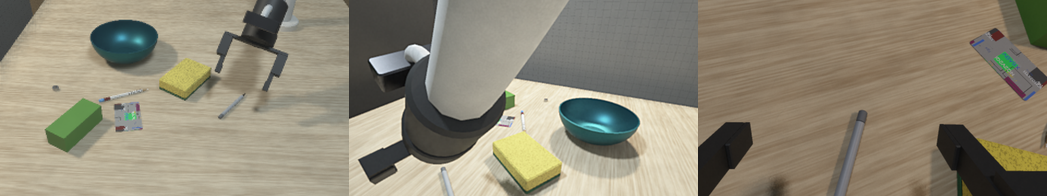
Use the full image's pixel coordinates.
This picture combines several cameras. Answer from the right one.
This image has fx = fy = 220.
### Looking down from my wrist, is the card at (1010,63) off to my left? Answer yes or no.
no

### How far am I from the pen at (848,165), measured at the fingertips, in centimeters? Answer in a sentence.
The separation between the fingertips and the pen at (848,165) measures 7.3 centimeters.

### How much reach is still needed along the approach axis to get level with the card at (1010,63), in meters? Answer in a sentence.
The approach depth from the fingertips to the card at (1010,63) is about 0.151 meters.

